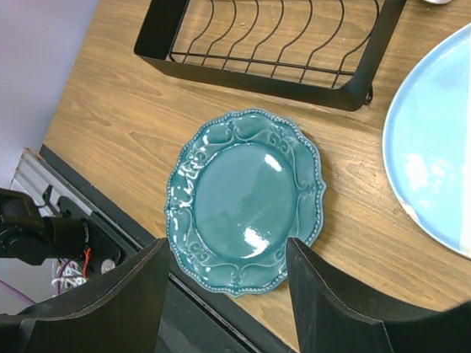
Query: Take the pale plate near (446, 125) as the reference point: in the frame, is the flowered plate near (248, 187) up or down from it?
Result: Down.
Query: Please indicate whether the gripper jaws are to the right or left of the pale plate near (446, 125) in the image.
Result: Left.
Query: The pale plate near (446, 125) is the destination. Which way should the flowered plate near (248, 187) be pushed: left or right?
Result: Right.
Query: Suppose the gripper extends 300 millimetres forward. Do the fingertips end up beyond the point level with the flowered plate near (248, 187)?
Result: Yes.
